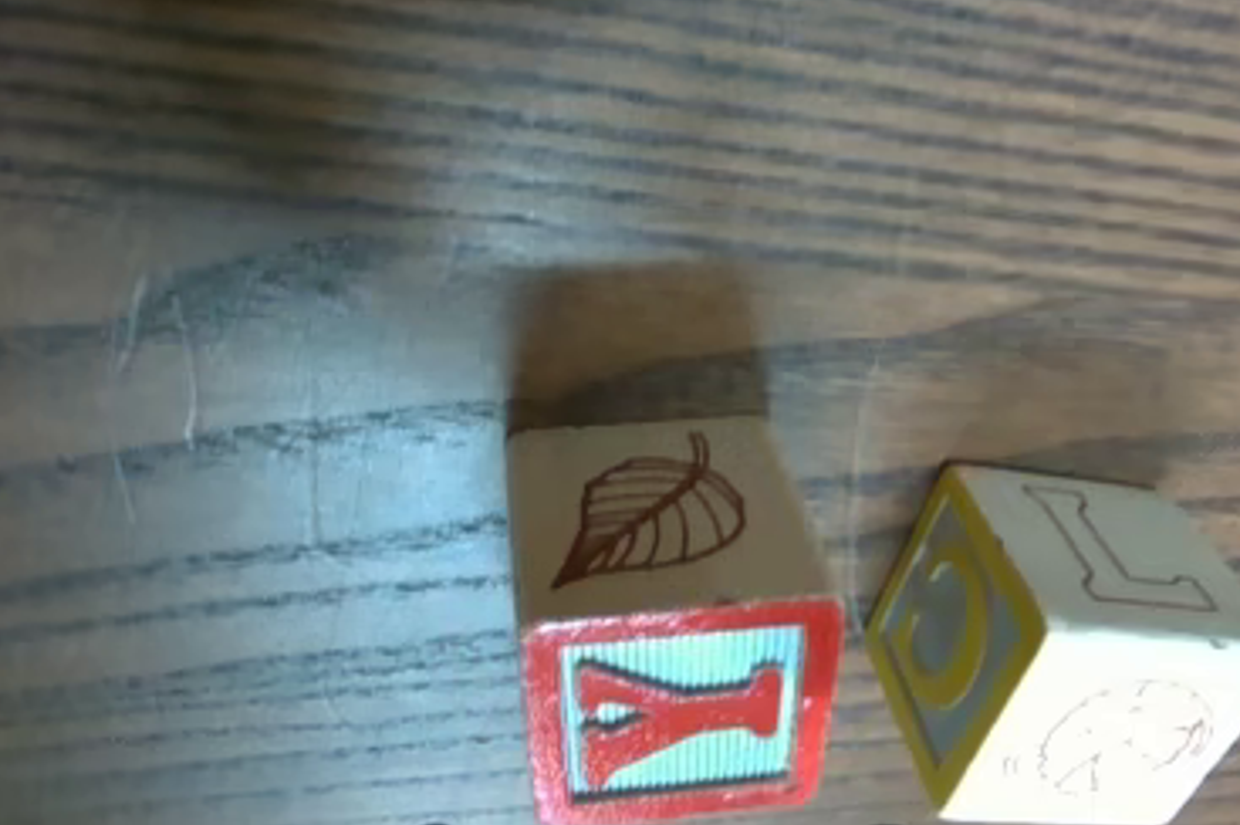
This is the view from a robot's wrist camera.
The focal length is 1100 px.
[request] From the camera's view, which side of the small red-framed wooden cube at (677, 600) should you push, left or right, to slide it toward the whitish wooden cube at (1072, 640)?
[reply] left
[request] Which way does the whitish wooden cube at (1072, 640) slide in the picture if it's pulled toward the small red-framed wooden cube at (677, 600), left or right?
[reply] left
